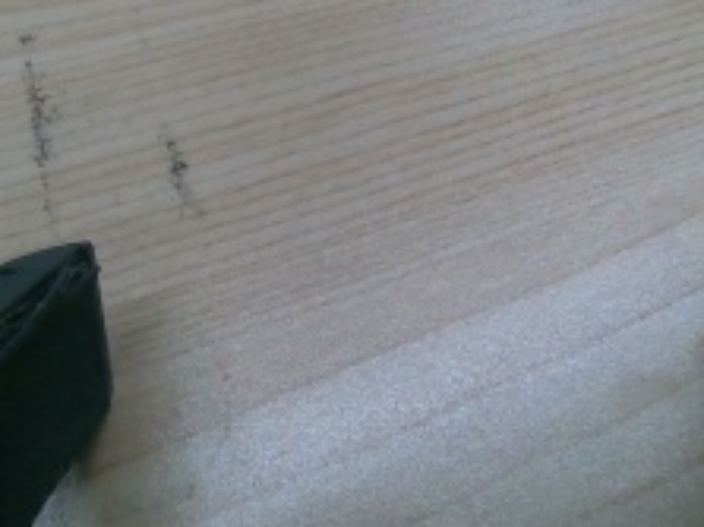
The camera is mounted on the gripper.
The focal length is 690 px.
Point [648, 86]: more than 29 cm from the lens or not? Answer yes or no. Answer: No
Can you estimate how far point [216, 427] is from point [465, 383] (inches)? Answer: 1.4 in
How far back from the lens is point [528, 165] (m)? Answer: 0.115 m
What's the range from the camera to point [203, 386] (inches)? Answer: 4.0 in
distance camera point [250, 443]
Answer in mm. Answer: 99 mm
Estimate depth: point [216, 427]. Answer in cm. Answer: 10.0 cm
